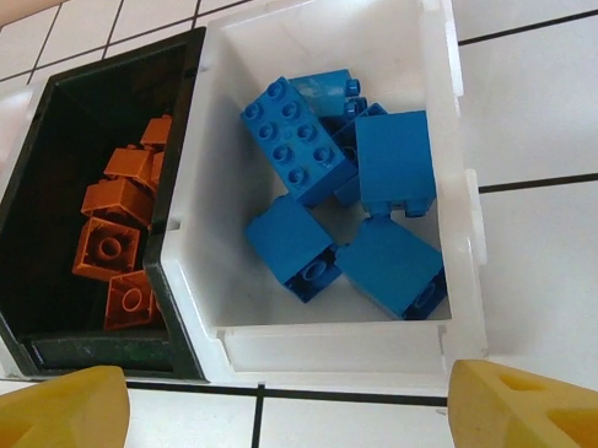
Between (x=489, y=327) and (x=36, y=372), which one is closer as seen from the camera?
(x=489, y=327)

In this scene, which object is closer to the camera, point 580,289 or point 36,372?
point 580,289

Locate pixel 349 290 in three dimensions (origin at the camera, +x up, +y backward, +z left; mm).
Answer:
(-33, -245, -25)

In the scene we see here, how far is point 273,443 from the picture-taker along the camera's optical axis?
230mm

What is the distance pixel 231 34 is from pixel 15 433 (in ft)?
0.745

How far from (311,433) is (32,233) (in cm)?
18.7

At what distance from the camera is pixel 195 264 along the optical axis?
0.204 meters

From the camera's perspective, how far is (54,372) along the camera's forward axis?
255mm

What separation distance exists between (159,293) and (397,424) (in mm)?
117

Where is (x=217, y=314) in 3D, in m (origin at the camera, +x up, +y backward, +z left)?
(-0.040, -0.215, 0.036)

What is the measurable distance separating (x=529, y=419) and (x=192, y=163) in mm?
176

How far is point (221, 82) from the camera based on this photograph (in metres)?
0.245

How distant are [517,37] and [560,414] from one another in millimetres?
257

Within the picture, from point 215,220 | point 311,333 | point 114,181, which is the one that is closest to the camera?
point 311,333

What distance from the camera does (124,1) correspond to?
46.5cm

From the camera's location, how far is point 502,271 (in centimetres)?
22.4

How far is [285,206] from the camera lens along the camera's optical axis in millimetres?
240

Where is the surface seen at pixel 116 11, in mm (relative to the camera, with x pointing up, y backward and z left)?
(210, -463, 181)

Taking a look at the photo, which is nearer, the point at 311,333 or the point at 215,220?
the point at 311,333

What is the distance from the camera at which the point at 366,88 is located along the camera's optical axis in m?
0.280

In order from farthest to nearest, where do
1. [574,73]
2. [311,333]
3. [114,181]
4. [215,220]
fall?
[114,181], [574,73], [215,220], [311,333]

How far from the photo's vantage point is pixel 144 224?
0.310m

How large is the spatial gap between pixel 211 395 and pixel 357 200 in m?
0.127
